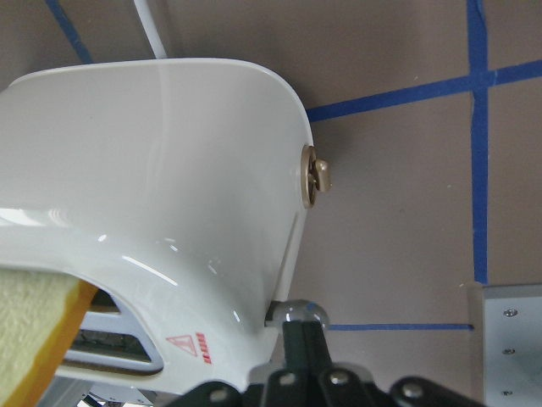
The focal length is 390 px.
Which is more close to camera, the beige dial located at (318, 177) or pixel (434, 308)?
the beige dial located at (318, 177)

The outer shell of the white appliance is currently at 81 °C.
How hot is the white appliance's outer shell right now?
81 °C

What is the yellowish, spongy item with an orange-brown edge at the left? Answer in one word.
Bread

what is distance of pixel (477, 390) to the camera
43.5 cm

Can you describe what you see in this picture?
A glossy white toaster with a slice of bread at its slot sits on a brown surface marked with blue tape, with part of your black gripper at the bottom edge.

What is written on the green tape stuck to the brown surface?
The tape on the brown surface is blue, not green, and no writing can be seen on it.

